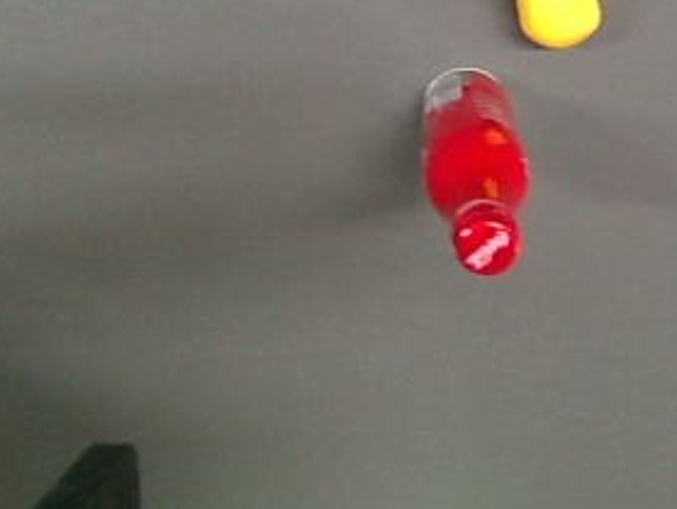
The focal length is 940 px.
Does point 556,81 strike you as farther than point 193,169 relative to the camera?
No

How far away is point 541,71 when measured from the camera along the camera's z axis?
0.536 m

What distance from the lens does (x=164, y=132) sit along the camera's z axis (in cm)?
57.0

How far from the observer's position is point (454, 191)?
1.392 feet

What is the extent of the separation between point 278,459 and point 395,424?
0.084 metres

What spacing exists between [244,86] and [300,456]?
0.867 feet

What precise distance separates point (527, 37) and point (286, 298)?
8.87 inches

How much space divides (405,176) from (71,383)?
26.2 cm

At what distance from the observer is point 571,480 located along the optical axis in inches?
26.35

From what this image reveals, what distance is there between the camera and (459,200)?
421 mm

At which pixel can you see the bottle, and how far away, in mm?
[478, 166], 427 mm

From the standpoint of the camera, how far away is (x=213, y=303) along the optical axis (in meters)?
0.620

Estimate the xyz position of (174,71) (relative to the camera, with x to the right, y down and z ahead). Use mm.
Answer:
(-94, -107, 552)

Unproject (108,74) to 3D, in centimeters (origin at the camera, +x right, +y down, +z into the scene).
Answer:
(-13.2, -10.5, 55.6)

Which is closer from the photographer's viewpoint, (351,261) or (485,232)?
(485,232)

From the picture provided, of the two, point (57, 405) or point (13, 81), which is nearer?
point (13, 81)

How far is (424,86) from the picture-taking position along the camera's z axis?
0.545m

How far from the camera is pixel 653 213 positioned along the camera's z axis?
572 mm
